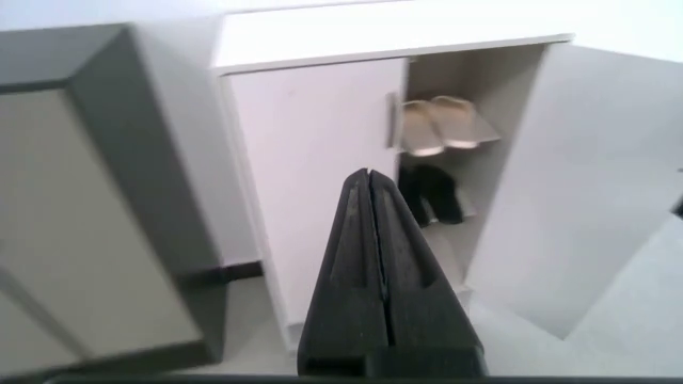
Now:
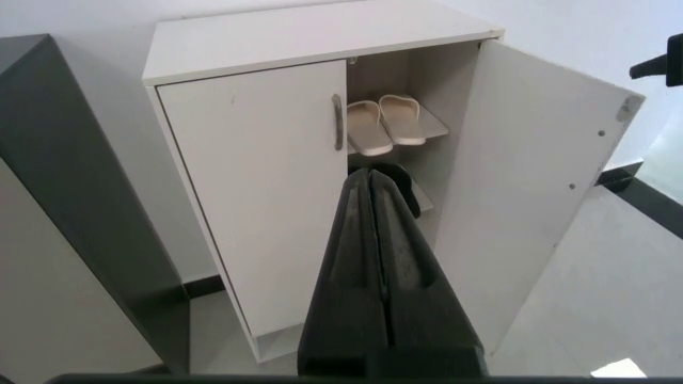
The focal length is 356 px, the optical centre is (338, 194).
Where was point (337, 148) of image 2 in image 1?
[387, 146]
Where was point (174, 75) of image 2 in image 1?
[241, 65]
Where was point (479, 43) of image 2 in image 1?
[544, 46]
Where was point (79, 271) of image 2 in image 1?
[137, 243]
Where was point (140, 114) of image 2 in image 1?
[200, 101]
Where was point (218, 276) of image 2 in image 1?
[259, 262]
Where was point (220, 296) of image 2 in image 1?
[258, 281]
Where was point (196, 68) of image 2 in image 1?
[262, 59]
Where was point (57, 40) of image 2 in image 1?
[137, 28]
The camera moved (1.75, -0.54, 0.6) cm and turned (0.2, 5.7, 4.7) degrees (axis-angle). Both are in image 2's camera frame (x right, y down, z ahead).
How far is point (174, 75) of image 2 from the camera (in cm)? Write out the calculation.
Match in image 1: (241, 65)
Lens distortion: small
With the camera's turn undone = (241, 65) rotated by (-0.2, -5.7, -4.7) degrees = (191, 72)
Parallax in x = 191 - 174 = 17 px
Pixels from centre = 191 - 338 = -147 px
Depth = (focal length · move right - pixels from centre · move ahead) / parallax = (356 · 1.75 - (-147) · 0.6) / 17 = (623 - (-88.2)) / 17 = 711.2 / 17 = 41.8 cm
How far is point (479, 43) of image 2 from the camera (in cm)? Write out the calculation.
Match in image 1: (544, 46)
Lens distortion: small
With the camera's turn undone = (544, 46) rotated by (-0.2, -5.7, -4.7) degrees = (487, 40)
Parallax in x = 487 - 479 = 8 px, too small to triangulate
Estimated depth ≈ 56.7 cm
